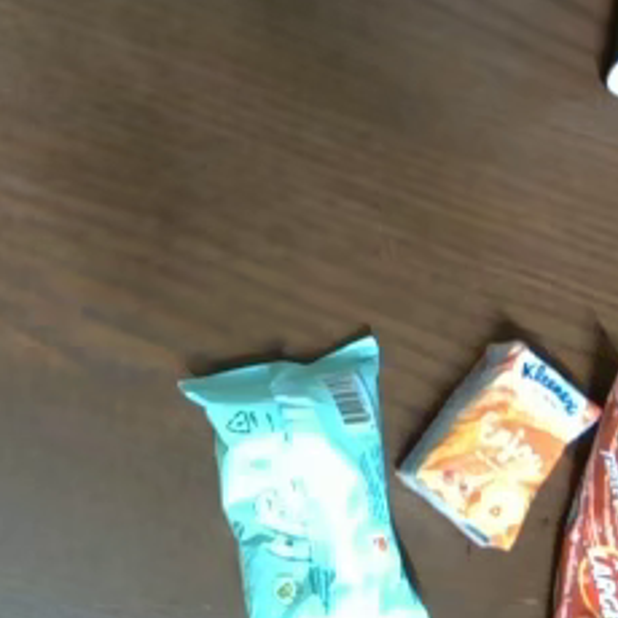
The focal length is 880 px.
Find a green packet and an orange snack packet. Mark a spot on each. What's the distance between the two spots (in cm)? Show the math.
Green packet: pixel (294, 412), depth ≈ 34.0 cm
Orange snack packet: pixel (514, 415), depth ≈ 35.1 cm
Difference across the image ≈ 9.0 cm
Depth difference = 35.1 − 34.0 = 1.1 cm
Distance = √(difference across the image² + depth difference²) = √(9.0² + 1.1²) = 9.1 cm
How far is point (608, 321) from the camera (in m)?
0.399
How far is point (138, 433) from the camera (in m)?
0.359
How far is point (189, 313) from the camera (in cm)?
36.5
